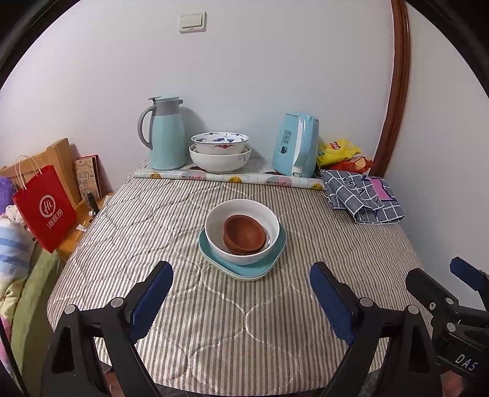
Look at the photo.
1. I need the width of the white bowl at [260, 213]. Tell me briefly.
The white bowl at [260, 213]: about 12.2 cm.
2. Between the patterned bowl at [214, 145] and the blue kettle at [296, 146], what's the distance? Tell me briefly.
Around 23.8 cm.
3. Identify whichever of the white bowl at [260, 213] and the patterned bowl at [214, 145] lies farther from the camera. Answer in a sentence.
The patterned bowl is more distant.
